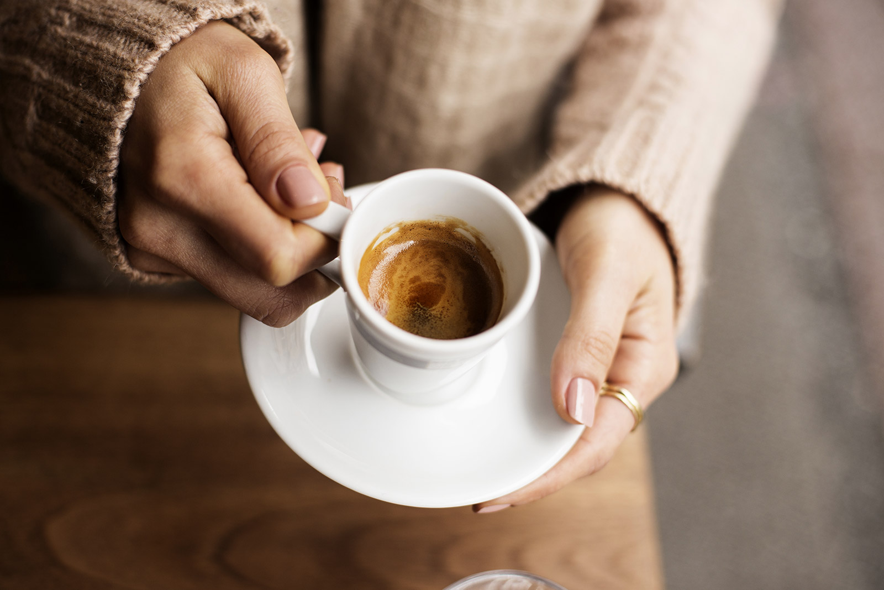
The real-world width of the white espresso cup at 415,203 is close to 7.3 centimeters.
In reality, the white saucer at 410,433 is 11.3 centimeters wide.
